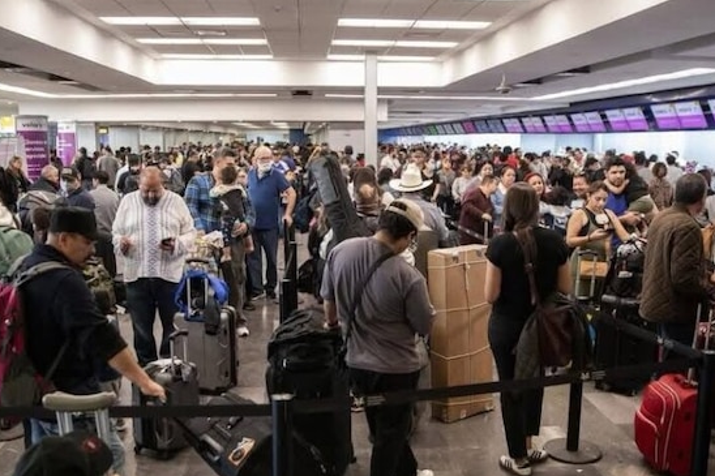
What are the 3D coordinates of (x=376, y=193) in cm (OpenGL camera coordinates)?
(16, 38, -568)

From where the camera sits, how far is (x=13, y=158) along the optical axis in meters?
11.3

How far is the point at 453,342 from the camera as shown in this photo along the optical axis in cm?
449

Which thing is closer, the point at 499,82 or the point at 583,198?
the point at 583,198

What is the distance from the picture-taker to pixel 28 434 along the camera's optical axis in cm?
331

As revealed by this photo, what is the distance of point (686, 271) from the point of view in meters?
3.96

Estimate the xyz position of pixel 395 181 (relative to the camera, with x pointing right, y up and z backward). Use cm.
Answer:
(37, 54, -641)

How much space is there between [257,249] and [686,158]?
555 inches

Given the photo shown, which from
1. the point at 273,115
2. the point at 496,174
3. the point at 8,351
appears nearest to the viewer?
the point at 8,351

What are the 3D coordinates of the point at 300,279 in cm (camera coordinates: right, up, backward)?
(-57, -42, -662)

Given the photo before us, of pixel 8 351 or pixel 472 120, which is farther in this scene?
pixel 472 120

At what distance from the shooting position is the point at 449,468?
3876 millimetres

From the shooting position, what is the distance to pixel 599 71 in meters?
12.3

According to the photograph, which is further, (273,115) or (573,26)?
(273,115)

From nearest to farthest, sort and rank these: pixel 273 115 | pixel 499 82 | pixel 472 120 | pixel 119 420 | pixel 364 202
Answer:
pixel 119 420
pixel 364 202
pixel 499 82
pixel 273 115
pixel 472 120

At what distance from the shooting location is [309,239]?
23.4ft

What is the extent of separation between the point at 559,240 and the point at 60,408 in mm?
2543

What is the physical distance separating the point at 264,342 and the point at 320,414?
2.99 metres

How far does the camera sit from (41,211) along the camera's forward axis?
4122 millimetres

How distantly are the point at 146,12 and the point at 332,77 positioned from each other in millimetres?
5952

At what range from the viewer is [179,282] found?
4.98 metres

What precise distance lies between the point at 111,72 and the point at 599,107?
1351 cm

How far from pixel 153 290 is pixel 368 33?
7305mm
